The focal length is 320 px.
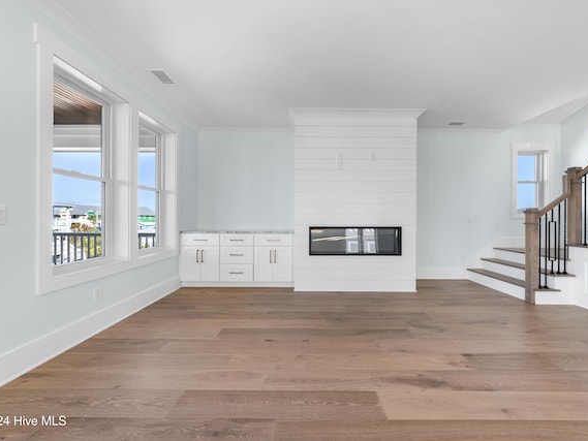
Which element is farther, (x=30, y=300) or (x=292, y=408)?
(x=30, y=300)

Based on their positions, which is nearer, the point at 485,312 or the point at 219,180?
the point at 485,312

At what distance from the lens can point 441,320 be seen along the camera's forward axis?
10.8 feet

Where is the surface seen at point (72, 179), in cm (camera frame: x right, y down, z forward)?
(-196, -37, 292)

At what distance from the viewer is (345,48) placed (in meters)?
2.93

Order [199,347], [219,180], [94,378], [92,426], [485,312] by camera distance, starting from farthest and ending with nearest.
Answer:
1. [219,180]
2. [485,312]
3. [199,347]
4. [94,378]
5. [92,426]

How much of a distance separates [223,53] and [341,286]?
3.33 meters

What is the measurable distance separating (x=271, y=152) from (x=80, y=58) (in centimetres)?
322

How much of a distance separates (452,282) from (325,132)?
3215 mm

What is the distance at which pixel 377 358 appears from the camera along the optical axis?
2364 millimetres

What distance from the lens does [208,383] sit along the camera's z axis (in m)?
2.03

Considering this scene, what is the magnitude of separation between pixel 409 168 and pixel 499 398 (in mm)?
3431

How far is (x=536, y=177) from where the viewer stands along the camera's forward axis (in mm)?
5713

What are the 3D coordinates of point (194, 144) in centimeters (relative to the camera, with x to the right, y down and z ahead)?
(-169, -130, 555)

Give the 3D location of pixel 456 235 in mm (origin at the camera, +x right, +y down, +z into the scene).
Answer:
(2861, 274, 5589)

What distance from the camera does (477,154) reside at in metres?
5.60

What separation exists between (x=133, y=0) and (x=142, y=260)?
260 centimetres

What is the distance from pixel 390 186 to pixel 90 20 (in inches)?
152

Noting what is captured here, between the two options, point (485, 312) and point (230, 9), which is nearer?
point (230, 9)

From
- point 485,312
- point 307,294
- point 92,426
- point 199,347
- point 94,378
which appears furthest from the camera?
point 307,294

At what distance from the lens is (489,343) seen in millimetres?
2640

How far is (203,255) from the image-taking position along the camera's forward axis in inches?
195

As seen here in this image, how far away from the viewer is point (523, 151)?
561 cm
